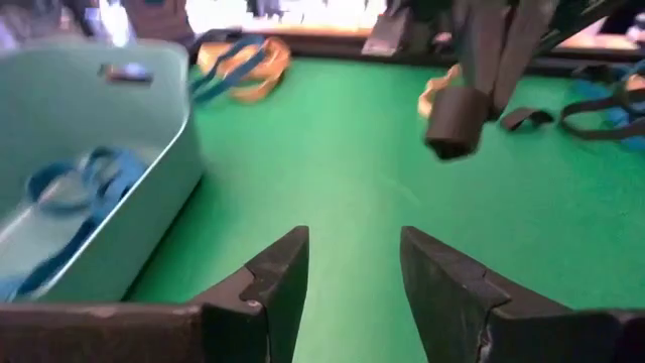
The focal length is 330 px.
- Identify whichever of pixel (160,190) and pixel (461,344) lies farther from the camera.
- Pixel (160,190).
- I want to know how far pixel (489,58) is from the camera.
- 11.9 centimeters.
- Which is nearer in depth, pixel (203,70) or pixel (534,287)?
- Pixel (534,287).
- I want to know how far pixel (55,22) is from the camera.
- 284.5 centimeters.
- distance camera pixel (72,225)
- 29.3 centimeters.
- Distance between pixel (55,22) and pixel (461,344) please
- 394.8 centimeters.
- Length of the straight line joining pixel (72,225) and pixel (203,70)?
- 31.0 centimeters.
